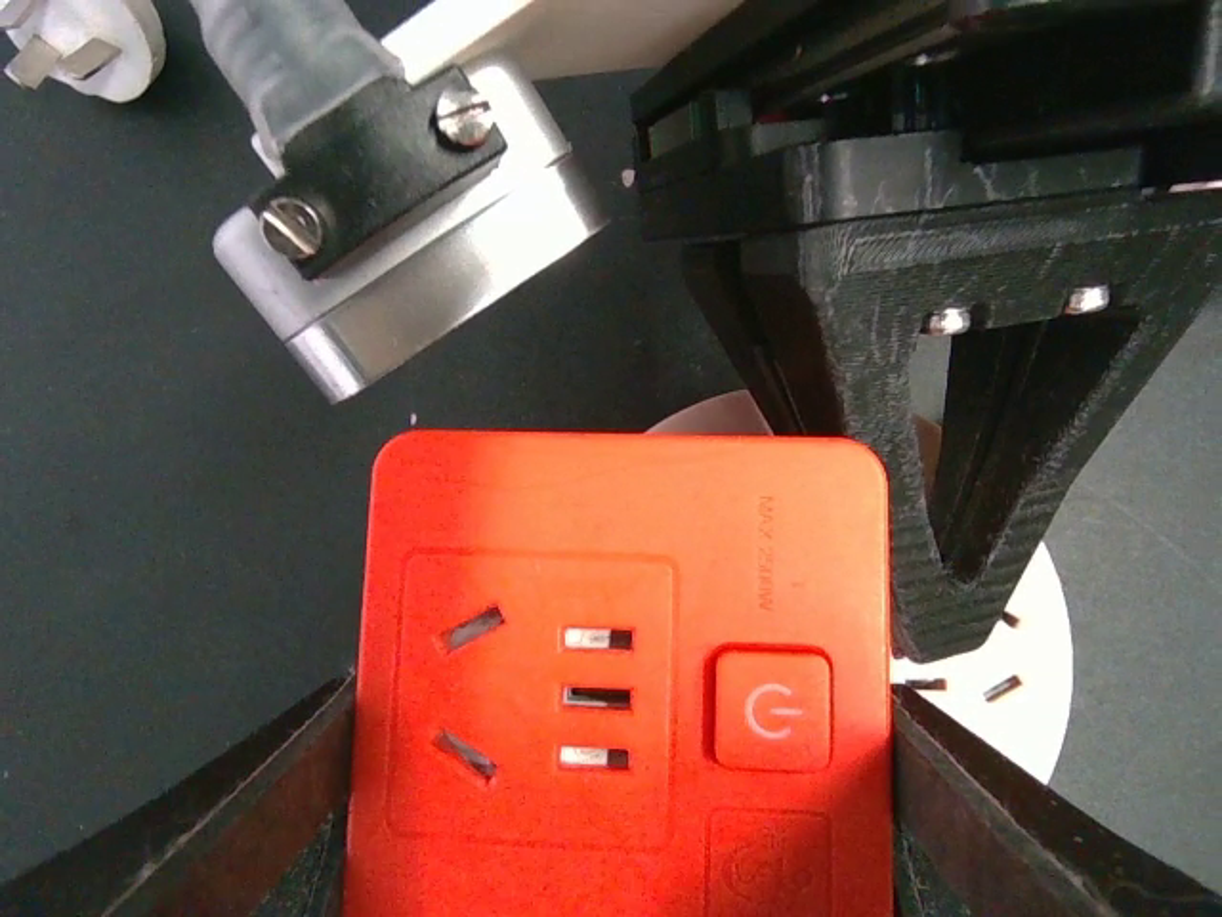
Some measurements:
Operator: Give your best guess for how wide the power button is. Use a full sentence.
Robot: The estimated width of the power button is 1.2 centimeters.
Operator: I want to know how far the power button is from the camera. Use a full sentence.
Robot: The scene depth at the power button is 8.0 centimeters.
